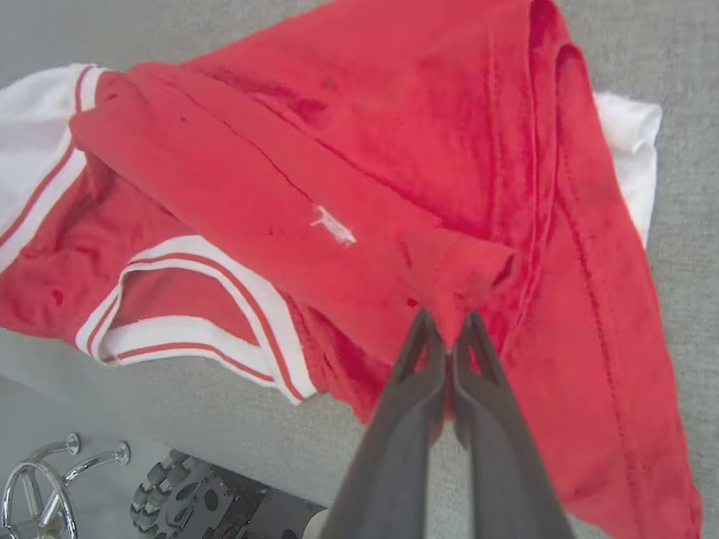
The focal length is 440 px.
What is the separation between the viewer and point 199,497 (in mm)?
575

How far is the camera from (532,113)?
0.126 metres

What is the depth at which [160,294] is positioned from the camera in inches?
9.95

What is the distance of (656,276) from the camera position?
4.88 inches

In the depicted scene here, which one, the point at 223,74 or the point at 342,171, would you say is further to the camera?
the point at 223,74

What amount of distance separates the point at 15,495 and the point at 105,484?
0.942 ft

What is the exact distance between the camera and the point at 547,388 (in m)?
0.134

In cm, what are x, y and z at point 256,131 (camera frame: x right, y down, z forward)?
(-3.9, -5.4, 18.0)

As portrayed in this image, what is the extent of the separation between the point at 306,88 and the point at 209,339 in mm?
133

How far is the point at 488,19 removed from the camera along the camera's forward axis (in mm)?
132

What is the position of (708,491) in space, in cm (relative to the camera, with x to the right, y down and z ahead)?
(10.7, 6.9, 11.7)

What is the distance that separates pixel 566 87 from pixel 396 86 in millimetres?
58

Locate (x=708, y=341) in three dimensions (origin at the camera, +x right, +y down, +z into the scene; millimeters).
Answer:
(105, 22, 117)

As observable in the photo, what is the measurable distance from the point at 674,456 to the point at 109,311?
275mm

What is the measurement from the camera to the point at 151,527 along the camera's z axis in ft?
1.837

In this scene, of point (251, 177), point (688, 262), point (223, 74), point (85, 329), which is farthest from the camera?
point (85, 329)

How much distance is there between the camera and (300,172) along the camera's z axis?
167 millimetres

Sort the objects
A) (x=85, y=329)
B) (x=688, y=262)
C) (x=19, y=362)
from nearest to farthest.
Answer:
(x=688, y=262) → (x=85, y=329) → (x=19, y=362)

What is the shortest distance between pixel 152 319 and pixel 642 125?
0.250 m

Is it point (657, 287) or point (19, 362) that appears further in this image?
point (19, 362)

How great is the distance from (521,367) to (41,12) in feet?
1.434

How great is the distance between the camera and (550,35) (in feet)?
0.419

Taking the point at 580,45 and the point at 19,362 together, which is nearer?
the point at 580,45
